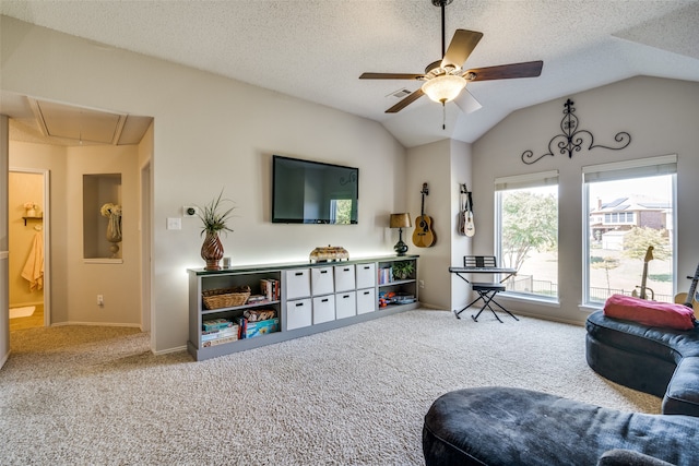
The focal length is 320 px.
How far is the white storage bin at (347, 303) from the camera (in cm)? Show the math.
Endpoints: (345, 292), (345, 318)
True size ~ 31.8 cm
Apparent size = 318 - 292 = 26 px
Depth = focal length * true size / apparent size = 320 * 31.8 / 26 = 391.4 cm
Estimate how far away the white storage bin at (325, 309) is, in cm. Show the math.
Endpoints: (323, 296), (323, 323)
True size ~ 31.5 cm
Apparent size = 323 - 296 = 27 px
Depth = focal length * true size / apparent size = 320 * 31.5 / 27 = 373.3 cm
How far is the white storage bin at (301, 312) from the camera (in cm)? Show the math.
Endpoints: (299, 299), (299, 328)
True size ~ 32.1 cm
Apparent size = 328 - 299 = 29 px
Depth = focal length * true size / apparent size = 320 * 32.1 / 29 = 354.2 cm
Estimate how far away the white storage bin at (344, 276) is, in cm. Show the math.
Endpoints: (345, 265), (344, 291)
True size ~ 32.4 cm
Apparent size = sqrt((345 - 344)**2 + (291 - 265)**2) = 26 px
Depth = focal length * true size / apparent size = 320 * 32.4 / 26 = 398.8 cm
